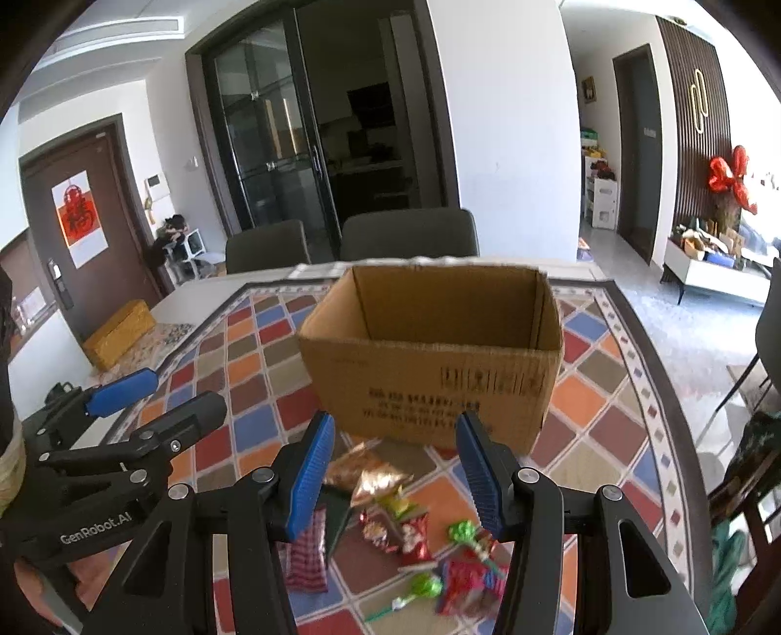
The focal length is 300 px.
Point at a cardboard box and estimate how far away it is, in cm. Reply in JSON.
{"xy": [402, 349], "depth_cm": 23.0}
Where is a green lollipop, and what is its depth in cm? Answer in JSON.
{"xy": [427, 585], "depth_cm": 18.2}
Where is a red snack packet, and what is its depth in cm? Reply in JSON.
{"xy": [416, 556], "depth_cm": 21.0}
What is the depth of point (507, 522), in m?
0.06
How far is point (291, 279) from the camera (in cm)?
77.5
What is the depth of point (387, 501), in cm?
26.2
